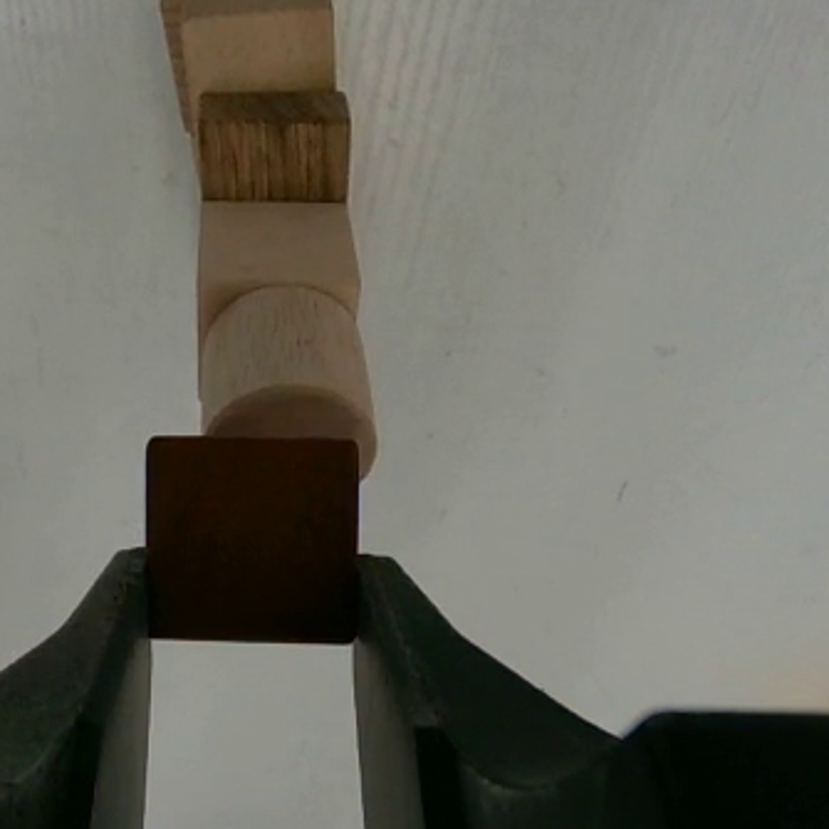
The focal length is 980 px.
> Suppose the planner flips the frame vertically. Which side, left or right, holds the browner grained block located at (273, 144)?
left
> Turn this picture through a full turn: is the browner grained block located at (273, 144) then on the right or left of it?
left
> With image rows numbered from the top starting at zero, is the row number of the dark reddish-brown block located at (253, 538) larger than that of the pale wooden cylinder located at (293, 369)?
yes
